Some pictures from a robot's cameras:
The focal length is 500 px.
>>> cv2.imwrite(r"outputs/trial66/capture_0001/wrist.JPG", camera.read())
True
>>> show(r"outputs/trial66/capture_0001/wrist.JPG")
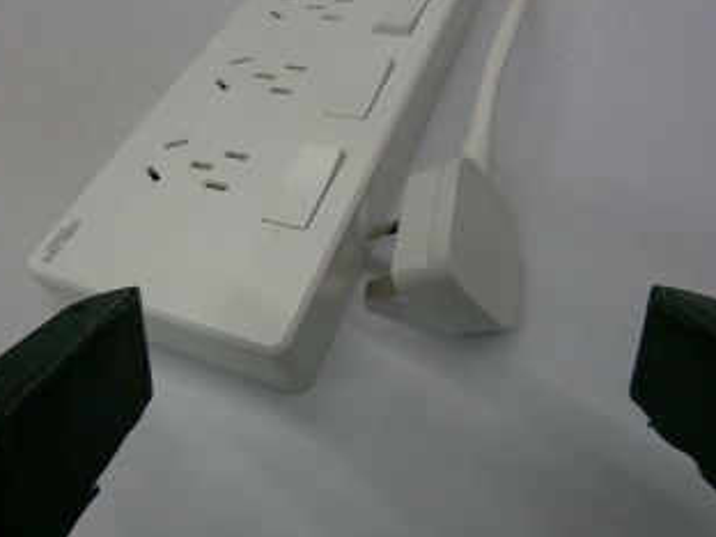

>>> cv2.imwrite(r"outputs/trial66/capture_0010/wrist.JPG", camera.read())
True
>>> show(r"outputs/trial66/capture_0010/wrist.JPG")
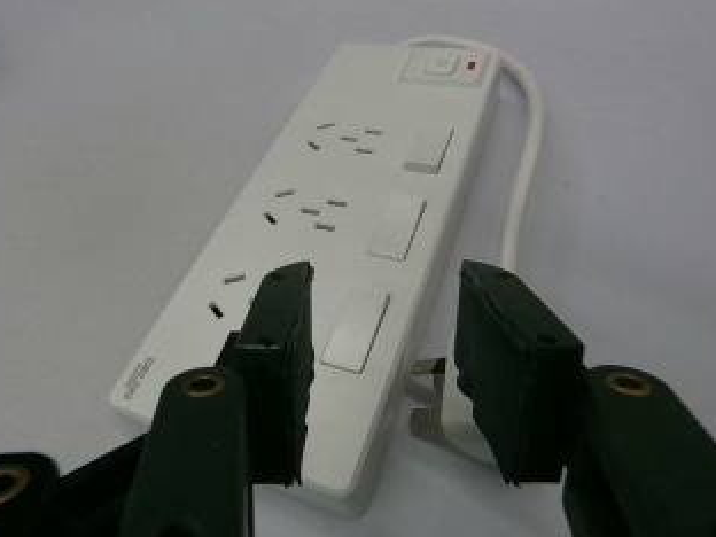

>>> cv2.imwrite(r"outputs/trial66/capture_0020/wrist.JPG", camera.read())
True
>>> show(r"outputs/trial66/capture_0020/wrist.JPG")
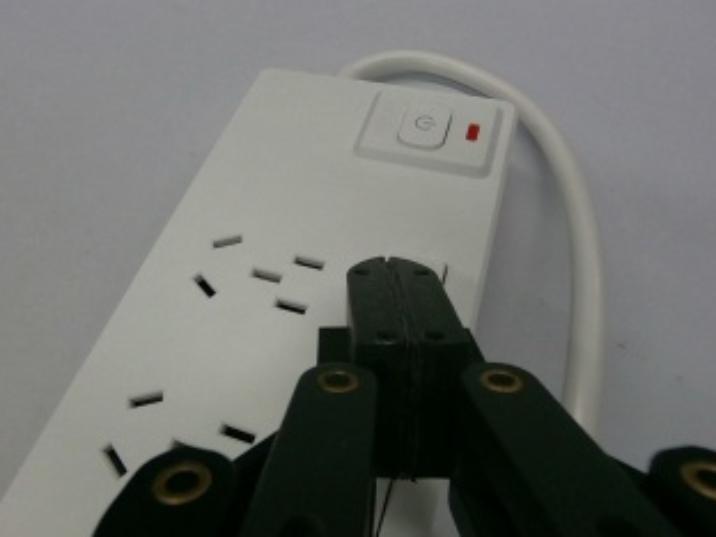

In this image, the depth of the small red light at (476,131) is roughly 143 millimetres.
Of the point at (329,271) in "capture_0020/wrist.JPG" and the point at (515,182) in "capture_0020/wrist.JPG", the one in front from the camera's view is the point at (329,271) in "capture_0020/wrist.JPG".
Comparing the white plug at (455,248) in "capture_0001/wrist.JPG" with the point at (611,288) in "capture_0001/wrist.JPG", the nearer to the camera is the white plug at (455,248) in "capture_0001/wrist.JPG".
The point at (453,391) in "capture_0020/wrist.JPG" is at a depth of 77 millimetres.
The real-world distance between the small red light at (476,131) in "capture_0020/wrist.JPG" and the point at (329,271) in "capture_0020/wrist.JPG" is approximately 60 millimetres.
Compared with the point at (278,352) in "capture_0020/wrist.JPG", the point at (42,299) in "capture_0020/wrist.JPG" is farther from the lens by 42 millimetres.
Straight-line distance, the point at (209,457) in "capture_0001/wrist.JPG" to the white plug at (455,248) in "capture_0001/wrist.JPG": 80 millimetres.
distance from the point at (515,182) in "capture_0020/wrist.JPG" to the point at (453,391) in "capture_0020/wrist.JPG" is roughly 109 millimetres
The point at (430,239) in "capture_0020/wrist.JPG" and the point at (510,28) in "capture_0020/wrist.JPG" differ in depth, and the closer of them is the point at (430,239) in "capture_0020/wrist.JPG".
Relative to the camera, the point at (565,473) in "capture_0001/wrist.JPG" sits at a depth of 113 millimetres.
